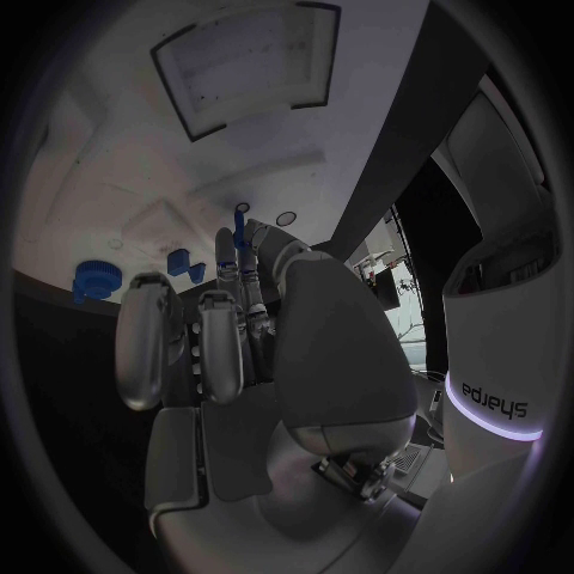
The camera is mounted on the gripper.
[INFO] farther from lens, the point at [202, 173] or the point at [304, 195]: point at [304, 195]
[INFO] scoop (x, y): Not in this picture
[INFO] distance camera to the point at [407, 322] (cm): 308.0
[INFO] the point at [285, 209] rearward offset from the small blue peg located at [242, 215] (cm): 2.2
